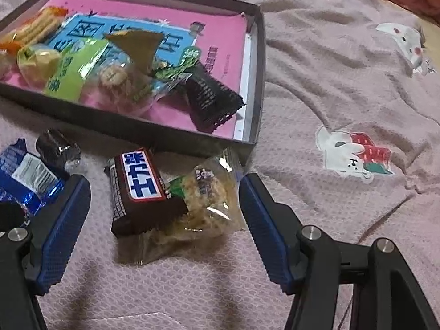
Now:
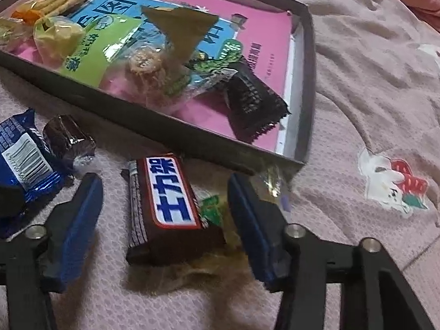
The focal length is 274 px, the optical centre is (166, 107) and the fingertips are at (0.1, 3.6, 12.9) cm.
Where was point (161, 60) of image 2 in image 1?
[126, 73]
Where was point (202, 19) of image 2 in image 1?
[154, 37]
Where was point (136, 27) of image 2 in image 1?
[105, 46]
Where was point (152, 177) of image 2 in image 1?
[126, 167]
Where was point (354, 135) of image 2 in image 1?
[311, 116]
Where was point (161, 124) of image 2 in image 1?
[133, 126]
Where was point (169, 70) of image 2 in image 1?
[134, 81]
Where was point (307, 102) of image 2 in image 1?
[258, 93]
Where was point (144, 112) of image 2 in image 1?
[117, 118]
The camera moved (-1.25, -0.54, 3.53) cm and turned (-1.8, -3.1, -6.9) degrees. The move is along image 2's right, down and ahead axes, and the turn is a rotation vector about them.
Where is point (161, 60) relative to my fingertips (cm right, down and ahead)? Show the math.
Match in image 1: (126, 73)
Lens distortion: too large to triangulate
Estimated depth ≈ 17.8 cm
Right of the camera = (x − centre x) × depth / focal length = (161 − 166) × 17.8 / 274 = -0.3 cm
Down from the camera = (y − centre y) × depth / focal length = (60 − 107) × 17.8 / 274 = -3.1 cm
Offset = (right, down, depth) − fingertips = (-0.3, -3.1, 17.8) − (0.1, 3.6, 12.9) = (-0.4, -6.7, 4.9) cm
Between the fingers? no
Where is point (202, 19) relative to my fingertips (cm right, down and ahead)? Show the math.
Match in image 1: (154, 37)
Lens distortion: too large to triangulate
Estimated depth ≈ 13.3 cm
Right of the camera = (x − centre x) × depth / focal length = (202 − 166) × 13.3 / 274 = 1.7 cm
Down from the camera = (y − centre y) × depth / focal length = (19 − 107) × 13.3 / 274 = -4.3 cm
Offset = (right, down, depth) − fingertips = (1.7, -4.3, 13.3) − (0.1, 3.6, 12.9) = (1.6, -7.9, 0.4) cm
Between the fingers? no
